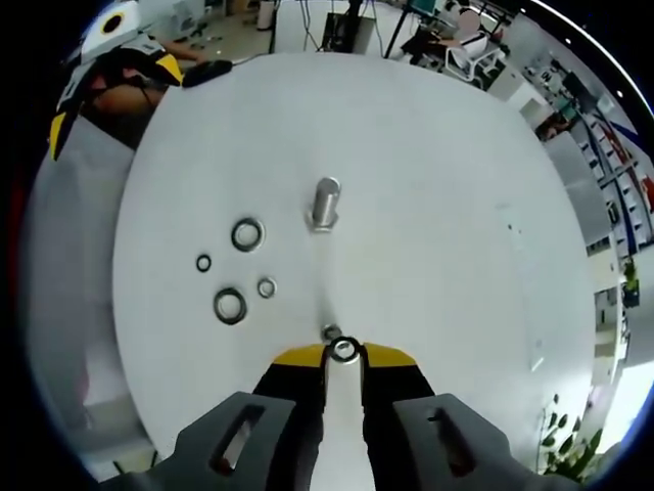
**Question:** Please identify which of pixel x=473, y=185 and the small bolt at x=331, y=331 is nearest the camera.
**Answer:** The small bolt at x=331, y=331

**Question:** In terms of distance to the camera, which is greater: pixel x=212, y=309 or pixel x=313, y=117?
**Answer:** Pixel x=313, y=117

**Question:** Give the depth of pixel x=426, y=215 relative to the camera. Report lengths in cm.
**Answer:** Around 24.6 centimetres

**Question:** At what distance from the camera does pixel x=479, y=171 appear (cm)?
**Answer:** Around 29.8 centimetres

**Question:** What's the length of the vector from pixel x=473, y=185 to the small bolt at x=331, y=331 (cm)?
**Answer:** Around 29.7 centimetres

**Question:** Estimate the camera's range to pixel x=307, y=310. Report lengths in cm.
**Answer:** Around 19.3 centimetres

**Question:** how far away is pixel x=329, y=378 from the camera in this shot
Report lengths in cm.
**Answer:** Around 17.7 centimetres

